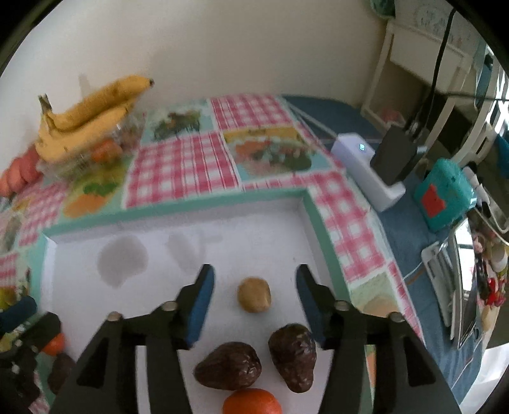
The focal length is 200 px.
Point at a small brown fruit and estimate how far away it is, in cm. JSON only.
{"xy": [253, 294], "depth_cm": 12.7}
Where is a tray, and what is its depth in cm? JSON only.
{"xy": [253, 233], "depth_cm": 17.3}
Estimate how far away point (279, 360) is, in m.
0.098
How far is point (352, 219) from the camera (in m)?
0.191
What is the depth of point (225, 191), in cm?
19.3
